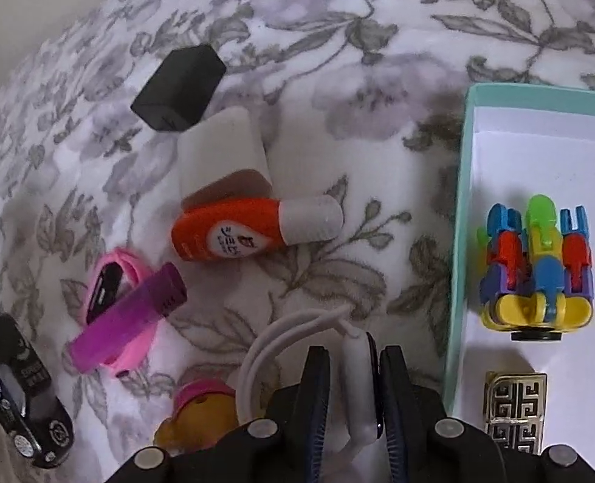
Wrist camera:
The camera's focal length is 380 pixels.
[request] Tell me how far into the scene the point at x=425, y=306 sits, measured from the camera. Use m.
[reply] Around 0.134m
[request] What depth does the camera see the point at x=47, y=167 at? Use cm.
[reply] Around 26.7cm
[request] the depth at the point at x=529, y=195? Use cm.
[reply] Around 12.8cm
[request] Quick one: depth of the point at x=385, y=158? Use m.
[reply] Around 0.160m
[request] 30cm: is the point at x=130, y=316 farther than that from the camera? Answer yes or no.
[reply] No
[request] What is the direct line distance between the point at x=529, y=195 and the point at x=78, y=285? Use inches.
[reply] Around 10.2in
